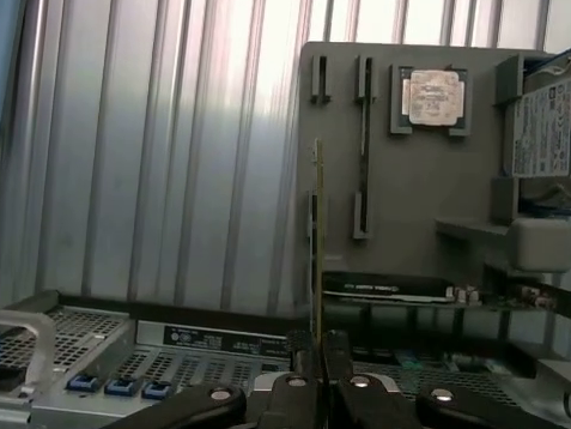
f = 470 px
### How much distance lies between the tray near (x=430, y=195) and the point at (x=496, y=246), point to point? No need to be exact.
Approximately 4 inches

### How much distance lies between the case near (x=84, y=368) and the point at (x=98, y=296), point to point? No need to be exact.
Approximately 5 inches

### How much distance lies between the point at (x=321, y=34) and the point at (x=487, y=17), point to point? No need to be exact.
Approximately 6 inches

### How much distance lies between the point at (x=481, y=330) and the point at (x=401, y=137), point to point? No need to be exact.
Approximately 7 inches

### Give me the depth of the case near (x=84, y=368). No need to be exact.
Approximately 11 inches

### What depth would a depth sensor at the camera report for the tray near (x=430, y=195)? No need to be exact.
Approximately 15 inches

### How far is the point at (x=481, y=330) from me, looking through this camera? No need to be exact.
Approximately 16 inches

